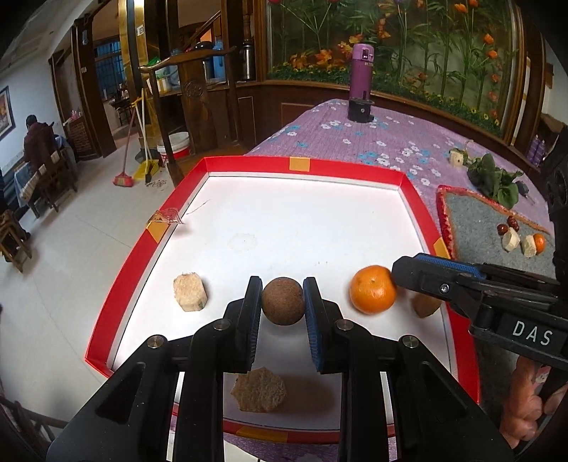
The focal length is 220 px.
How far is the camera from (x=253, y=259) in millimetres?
178

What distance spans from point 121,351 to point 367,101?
0.65m

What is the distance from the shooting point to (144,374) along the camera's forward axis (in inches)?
1.90

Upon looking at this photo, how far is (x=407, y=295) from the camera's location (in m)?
0.15

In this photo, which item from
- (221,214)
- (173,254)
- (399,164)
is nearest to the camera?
(173,254)

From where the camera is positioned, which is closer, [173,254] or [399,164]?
[173,254]

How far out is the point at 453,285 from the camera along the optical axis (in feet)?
0.27

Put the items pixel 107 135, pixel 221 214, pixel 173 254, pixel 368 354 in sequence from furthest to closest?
pixel 107 135 → pixel 221 214 → pixel 173 254 → pixel 368 354

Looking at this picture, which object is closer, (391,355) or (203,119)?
(391,355)

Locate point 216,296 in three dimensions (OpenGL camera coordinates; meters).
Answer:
(-0.048, -0.047, -0.153)

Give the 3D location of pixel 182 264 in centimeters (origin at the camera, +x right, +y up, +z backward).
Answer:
(-8.4, -2.7, -17.2)

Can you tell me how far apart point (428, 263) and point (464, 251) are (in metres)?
0.16

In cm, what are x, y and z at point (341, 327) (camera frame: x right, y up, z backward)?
(2.3, -3.6, -7.6)

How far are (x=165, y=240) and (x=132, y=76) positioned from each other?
223.0 cm

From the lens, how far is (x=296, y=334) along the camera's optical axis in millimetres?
133

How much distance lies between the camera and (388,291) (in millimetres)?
128

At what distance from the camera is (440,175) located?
1.039 feet

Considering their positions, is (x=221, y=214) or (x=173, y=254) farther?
(x=221, y=214)

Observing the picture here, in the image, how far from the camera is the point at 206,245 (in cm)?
18.9

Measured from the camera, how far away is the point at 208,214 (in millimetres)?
218

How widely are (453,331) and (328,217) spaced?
160mm

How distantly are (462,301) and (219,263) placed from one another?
171 mm

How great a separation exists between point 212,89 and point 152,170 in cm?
109.5
